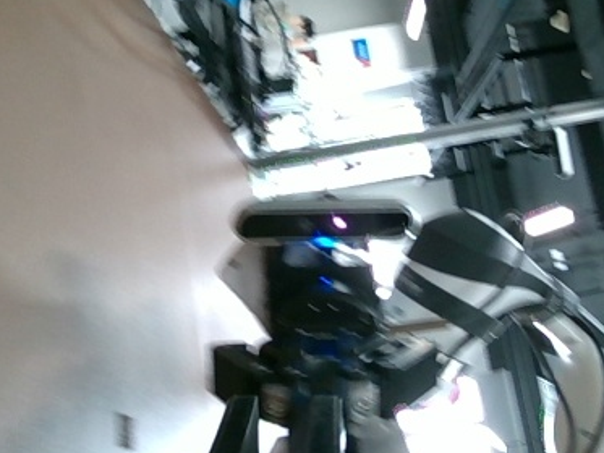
What's the distance to the surface at (2,29) from the camera position?
=> about 37.6 cm
What's the depth to the surface at (4,207)?
=> about 34.5 cm
How far is it from the surface at (2,29) over to the surface at (233,136)?
=> about 100.6 cm
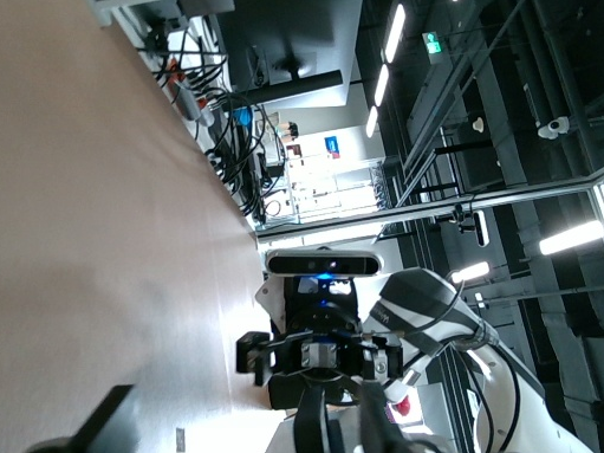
What's the distance to the surface at (348,312) from the camera position?
=> about 41.1 cm
What's the depth to the surface at (129,450)?
=> about 14.5 cm
How far is it from the surface at (85,431) over to the surface at (348,312)?
=> about 30.8 cm
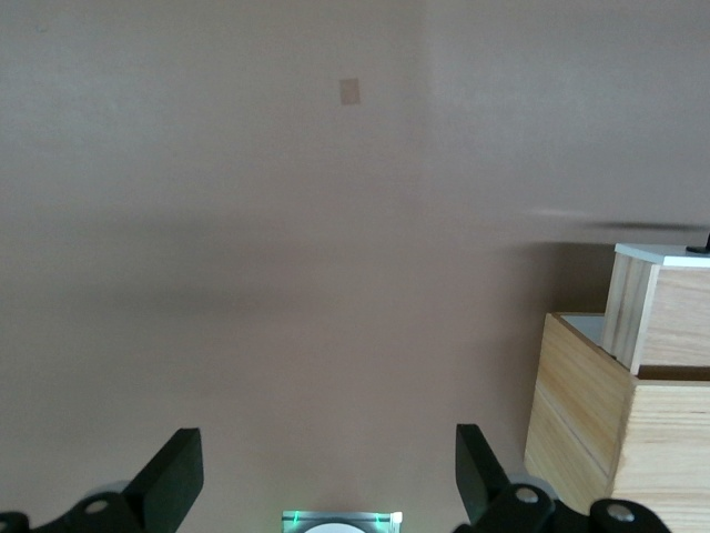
What's the distance to the surface at (22,435) from the camera position?
=> about 65.1 cm
What's the depth to the surface at (688,225)?
=> about 57.7 cm
How far is it from the surface at (22,435) over to the surface at (479,297)?
=> about 71.7 cm
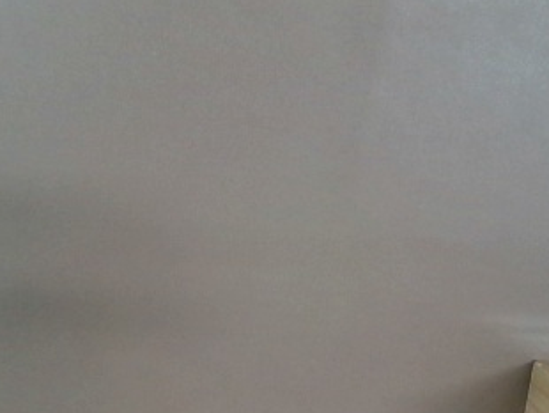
What's the distance to the surface at (346,385) from the camera position?
=> about 59.9 cm
What's the depth to the surface at (100,225)?
=> about 57.6 cm
How far is it from the surface at (11,160) over to the surface at (351,149)?
=> about 27.8 cm
